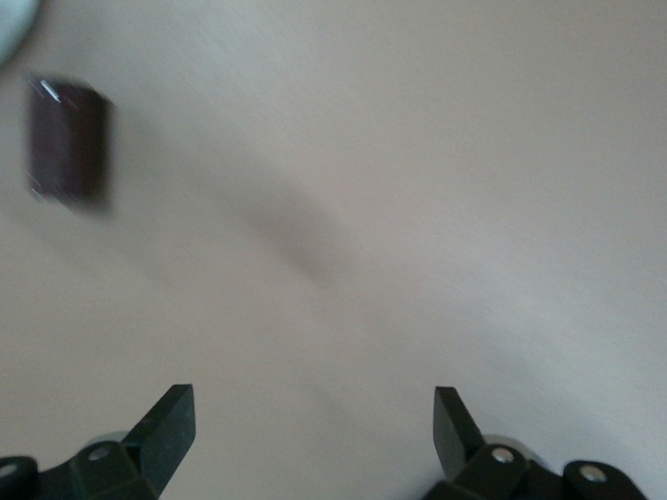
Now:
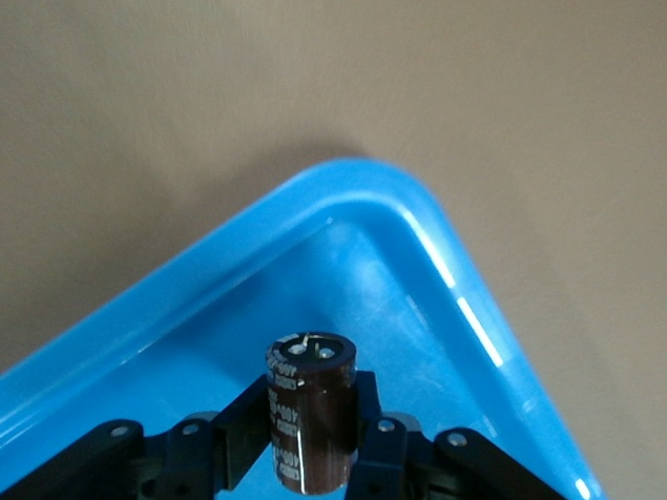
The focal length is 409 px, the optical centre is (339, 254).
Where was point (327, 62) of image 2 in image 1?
[503, 405]
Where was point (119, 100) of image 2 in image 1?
[390, 443]
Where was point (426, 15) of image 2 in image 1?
[561, 370]
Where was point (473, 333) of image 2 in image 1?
out of view
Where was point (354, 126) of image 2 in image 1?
[522, 434]
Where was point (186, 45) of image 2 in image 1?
[424, 411]
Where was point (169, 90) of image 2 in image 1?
[416, 434]
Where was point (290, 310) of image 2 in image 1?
out of view
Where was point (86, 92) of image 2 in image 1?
[373, 442]
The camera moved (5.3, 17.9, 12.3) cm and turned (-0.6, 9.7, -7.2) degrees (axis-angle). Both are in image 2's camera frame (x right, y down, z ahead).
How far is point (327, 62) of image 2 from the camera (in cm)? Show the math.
In image 1: (503, 405)
Lens distortion: small
Corrected for the turn = (503, 405) rotated by (0.6, -9.7, 7.2) degrees = (408, 407)
Parallax in y = 407 - 62 = 345 px
Pixels from centre = 407 - 254 = 153 px
Depth = (focal length * move down - pixels from centre * move ahead) / parallax = (409 * 17.9 - 153 * 12.3) / 345 = (7321.1 - 1881.9) / 345 = 5439.2 / 345 = 15.8 cm
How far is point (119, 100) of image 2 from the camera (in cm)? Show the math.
In image 1: (390, 443)
Lens distortion: small
Corrected for the turn = (390, 443) rotated by (0.6, -9.7, 7.2) degrees = (297, 438)
Parallax in y = 438 - 100 = 338 px
Pixels from centre = 438 - 254 = 184 px
Depth = (focal length * move down - pixels from centre * move ahead) / parallax = (409 * 17.9 - 184 * 12.3) / 338 = (7321.1 - 2263.2) / 338 = 5057.9 / 338 = 15.0 cm
